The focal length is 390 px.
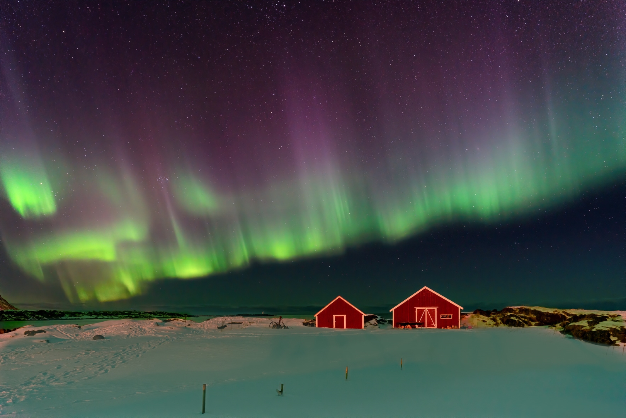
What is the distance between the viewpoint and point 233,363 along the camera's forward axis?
2883 centimetres

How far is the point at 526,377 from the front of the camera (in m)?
23.2

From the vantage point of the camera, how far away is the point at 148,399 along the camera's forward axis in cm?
1873

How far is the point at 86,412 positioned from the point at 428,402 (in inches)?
599

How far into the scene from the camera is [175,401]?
18.4 m

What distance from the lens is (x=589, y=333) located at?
118 ft

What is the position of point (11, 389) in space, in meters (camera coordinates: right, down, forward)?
(-16.02, 9.54, 20.66)

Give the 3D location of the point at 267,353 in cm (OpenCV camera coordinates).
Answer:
(-389, 1236, 3334)

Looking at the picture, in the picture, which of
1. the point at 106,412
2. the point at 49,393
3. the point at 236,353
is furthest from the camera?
the point at 236,353

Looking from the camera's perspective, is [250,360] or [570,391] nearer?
[570,391]

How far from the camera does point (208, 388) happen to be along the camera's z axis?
2100 cm

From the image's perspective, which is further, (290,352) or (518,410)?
(290,352)

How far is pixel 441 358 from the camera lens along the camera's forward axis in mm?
29453

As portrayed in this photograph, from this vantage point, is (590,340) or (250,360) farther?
(590,340)

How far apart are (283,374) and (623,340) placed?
28.9 m

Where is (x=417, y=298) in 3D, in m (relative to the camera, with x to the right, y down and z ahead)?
(13.44, 11.60, 50.28)

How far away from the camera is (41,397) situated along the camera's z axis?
18.8 metres

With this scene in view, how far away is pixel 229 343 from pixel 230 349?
3899 mm

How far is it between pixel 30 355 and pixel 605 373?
41.9m

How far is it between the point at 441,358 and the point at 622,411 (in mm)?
12851

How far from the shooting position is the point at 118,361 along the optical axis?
29156mm

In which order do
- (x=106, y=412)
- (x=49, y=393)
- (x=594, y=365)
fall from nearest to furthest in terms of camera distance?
(x=106, y=412), (x=49, y=393), (x=594, y=365)

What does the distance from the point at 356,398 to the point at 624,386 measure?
14.8 m
